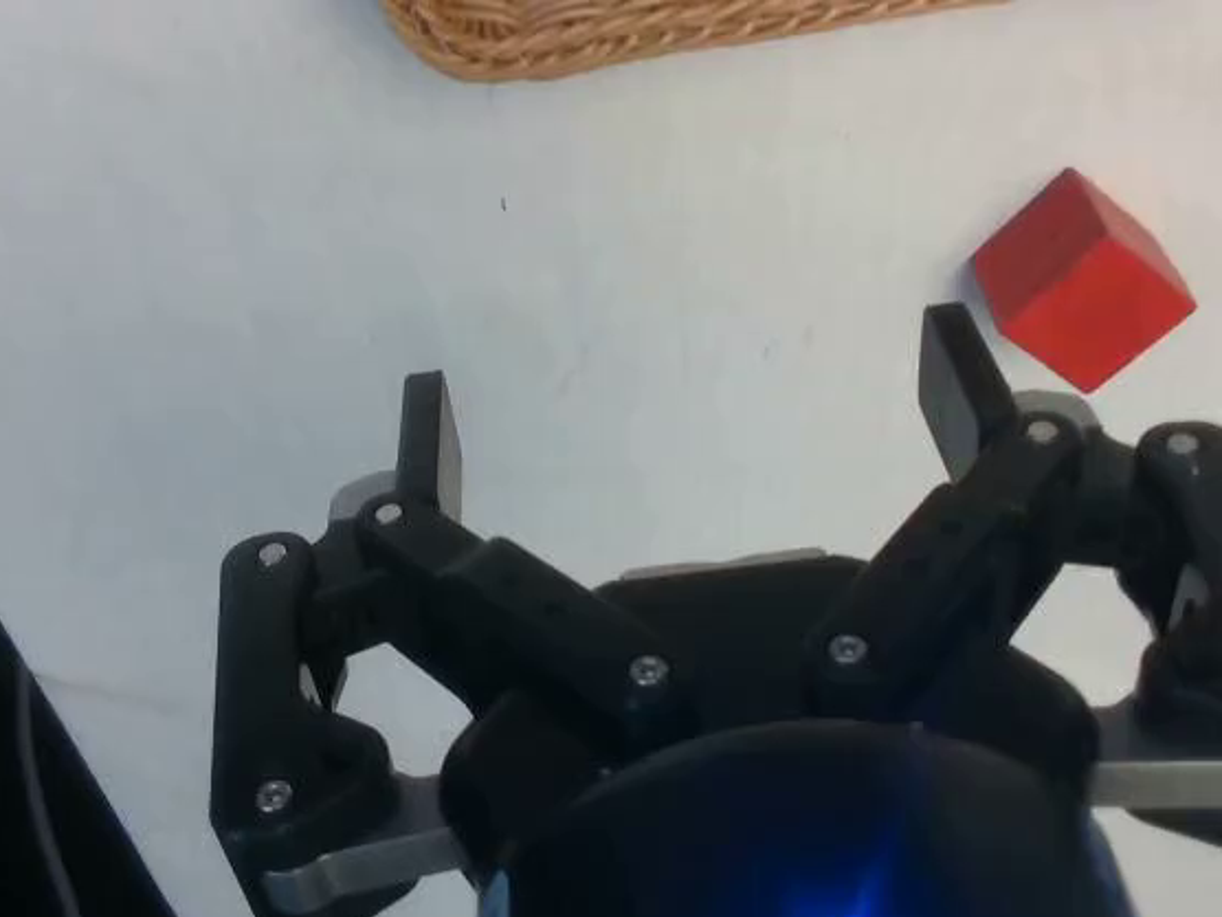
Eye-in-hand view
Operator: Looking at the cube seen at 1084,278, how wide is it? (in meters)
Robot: It measures about 0.063 meters.
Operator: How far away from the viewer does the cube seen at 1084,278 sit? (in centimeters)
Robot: 45.9 centimeters, roughly.
